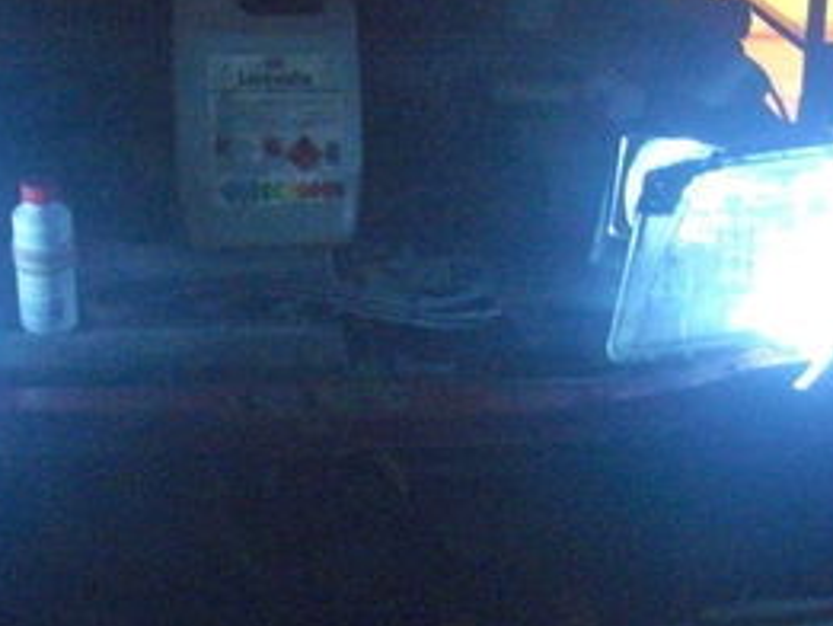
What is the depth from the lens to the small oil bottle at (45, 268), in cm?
165.0
